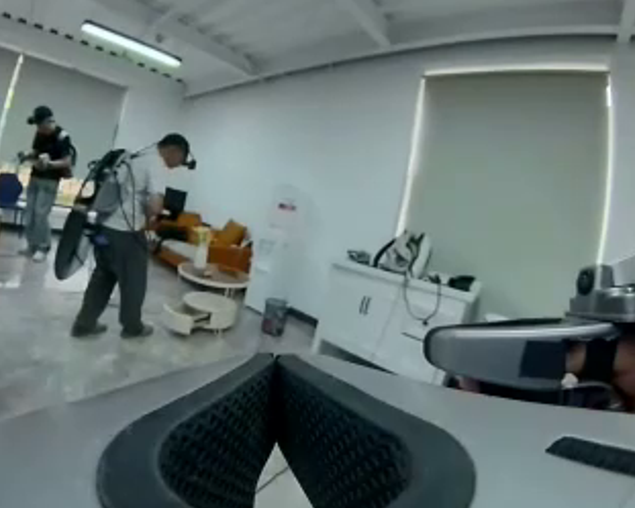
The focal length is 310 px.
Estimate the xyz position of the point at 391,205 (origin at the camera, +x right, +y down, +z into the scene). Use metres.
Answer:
(0.661, -0.427, 2.731)

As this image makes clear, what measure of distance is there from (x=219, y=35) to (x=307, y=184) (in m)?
2.023

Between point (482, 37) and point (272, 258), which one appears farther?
point (272, 258)

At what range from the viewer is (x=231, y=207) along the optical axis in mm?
3858

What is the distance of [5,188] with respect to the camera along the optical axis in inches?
102.87

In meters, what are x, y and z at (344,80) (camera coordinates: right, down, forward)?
(0.323, -1.821, 2.958)

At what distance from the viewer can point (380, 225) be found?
2.781m

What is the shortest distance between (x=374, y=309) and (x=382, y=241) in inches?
31.53

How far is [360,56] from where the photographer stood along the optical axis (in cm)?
263.6

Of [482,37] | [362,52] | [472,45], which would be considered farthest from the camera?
[362,52]

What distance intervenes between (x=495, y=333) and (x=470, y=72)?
9.627 feet

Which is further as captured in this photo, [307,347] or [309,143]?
[309,143]

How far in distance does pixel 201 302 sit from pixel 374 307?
4.438 ft

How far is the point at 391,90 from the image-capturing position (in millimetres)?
2692

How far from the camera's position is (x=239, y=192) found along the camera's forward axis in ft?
12.364

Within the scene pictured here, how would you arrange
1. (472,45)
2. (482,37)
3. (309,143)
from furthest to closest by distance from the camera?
(309,143) > (472,45) > (482,37)

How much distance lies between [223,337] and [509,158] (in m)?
2.648

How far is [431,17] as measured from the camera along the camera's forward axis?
211.9 cm

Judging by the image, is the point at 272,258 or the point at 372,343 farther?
the point at 272,258

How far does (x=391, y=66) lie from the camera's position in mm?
2676

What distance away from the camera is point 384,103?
273.1 centimetres

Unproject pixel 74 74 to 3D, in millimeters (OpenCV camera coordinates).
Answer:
(-3398, -2467, 3062)

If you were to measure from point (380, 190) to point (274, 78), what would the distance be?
2111mm
